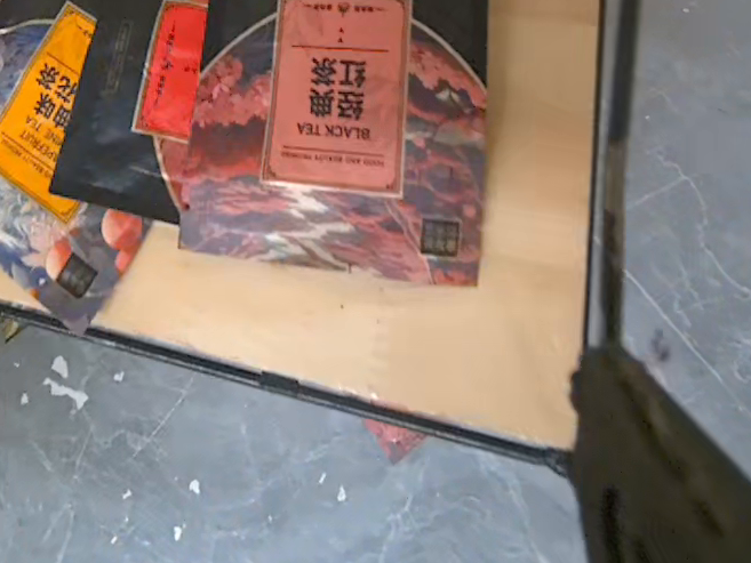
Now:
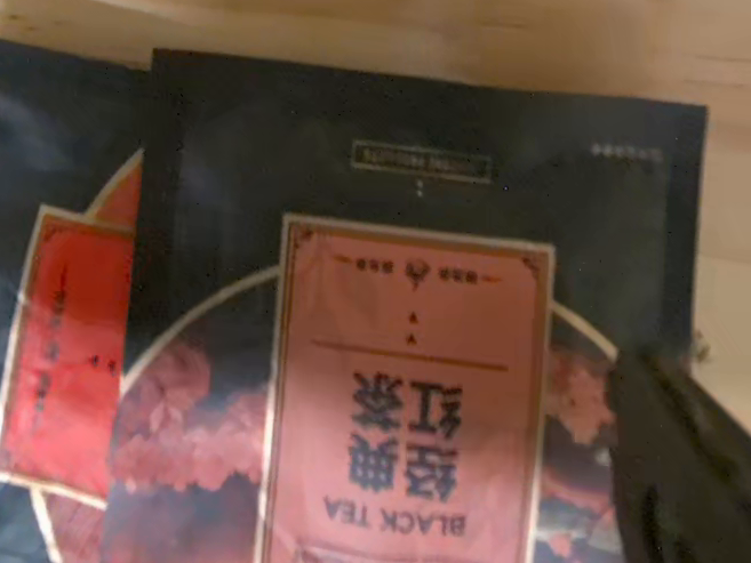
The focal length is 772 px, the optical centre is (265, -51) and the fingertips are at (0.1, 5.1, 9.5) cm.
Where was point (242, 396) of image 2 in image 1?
[258, 77]
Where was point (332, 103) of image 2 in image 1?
out of view
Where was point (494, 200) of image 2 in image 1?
out of view
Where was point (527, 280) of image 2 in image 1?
[398, 9]
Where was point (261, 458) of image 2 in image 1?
[266, 107]
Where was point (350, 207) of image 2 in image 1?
out of view
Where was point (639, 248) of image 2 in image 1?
out of view
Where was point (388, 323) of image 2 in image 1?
[329, 34]
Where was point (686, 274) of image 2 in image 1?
[483, 4]
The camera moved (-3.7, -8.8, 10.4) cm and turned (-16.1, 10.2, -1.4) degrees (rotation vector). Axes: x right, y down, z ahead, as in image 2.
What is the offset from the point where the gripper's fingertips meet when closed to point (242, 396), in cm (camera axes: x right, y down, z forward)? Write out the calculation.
Same point in image 1: (258, 77)
Lens distortion: small
Without the rotation = (258, 77) rotated by (16.1, -10.2, 1.4) degrees = (118, -144)
Shift in y = -144 − 396 = -540 px
Pixels from centre = -144 − (-51) = -93 px
Depth = (focal length × move down − pixels from centre × move ahead) ÷ shift = (772 × (-8.8) − (-93) × 10.4) ÷ (-540) = (-6793.6 − (-967.2)) ÷ (-540) = -5826.4 ÷ (-540) = 10.8 cm
Right of the camera ≈ -0.3 cm
Down from the camera ≈ 5.9 cm
From the fingertips = (right, down, depth) − fingertips = (-0.3, 5.9, 10.8) − (0.1, 5.1, 9.5) = (-0.4, 0.8, 1.3) cm
Between the fingers? maybe
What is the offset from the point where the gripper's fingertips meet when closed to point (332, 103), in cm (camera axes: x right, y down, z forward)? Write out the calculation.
Same point in image 1: out of view, so can't triangulate
Depth by eye ≈ 11.4 cm
Right of the camera ≈ 1.0 cm
Down from the camera ≈ 2.1 cm
From the fingertips = (right, down, depth) − fingertips = (1.0, 2.1, 11.4) − (0.1, 5.1, 9.5) = (0.9, -3.0, 1.9) cm
Between the fingers? no
